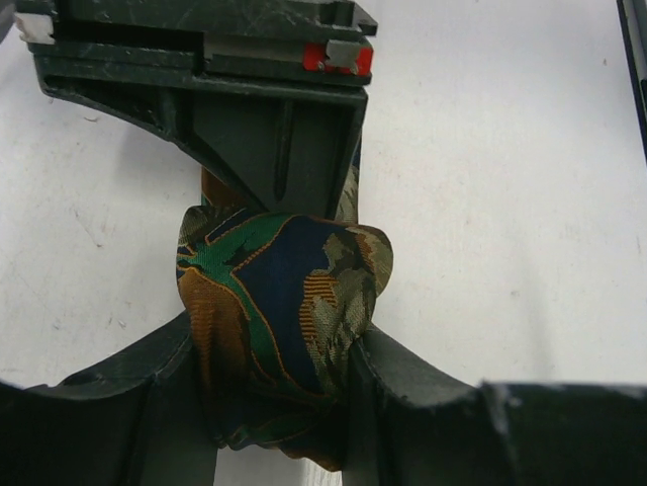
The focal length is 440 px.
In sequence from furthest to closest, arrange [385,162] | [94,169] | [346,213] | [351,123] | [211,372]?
[385,162] > [94,169] > [346,213] > [351,123] > [211,372]

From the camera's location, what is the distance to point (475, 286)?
0.716 ft

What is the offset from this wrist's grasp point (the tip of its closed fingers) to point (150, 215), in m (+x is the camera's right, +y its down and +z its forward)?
(-0.064, -0.031, 0.044)

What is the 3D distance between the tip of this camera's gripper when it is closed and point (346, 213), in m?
0.045

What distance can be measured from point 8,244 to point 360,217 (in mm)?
157

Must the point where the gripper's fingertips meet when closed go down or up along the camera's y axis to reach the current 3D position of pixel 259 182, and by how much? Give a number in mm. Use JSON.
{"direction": "up", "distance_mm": 40}

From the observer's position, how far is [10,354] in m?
0.159

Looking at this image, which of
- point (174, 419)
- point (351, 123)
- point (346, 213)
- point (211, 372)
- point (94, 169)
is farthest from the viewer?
point (94, 169)

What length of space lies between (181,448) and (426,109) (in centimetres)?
22.4

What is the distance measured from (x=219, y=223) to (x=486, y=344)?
15.3cm

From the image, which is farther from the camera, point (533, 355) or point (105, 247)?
point (533, 355)

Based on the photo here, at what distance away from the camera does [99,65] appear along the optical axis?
119 millimetres

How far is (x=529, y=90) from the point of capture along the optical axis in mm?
278

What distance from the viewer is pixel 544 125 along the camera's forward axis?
0.270 meters

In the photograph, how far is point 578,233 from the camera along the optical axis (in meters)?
0.245

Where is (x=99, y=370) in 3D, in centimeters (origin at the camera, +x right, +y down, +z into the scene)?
(-4.1, 2.3, 7.6)

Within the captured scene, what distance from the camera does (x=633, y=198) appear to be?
264 mm

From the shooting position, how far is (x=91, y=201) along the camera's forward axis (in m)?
0.189

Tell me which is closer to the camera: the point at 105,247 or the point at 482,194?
the point at 105,247

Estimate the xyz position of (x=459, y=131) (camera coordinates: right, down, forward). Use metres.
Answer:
(0.076, -0.063, 0.253)

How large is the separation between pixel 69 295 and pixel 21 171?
63 mm

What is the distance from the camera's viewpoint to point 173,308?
0.180 metres

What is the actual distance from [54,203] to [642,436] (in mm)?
210

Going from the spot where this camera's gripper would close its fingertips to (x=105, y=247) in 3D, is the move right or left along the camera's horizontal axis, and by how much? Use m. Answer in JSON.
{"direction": "left", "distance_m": 0.079}

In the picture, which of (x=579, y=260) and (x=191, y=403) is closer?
(x=191, y=403)

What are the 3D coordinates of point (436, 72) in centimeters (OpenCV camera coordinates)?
(6.7, -10.2, 26.6)

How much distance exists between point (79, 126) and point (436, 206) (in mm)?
180
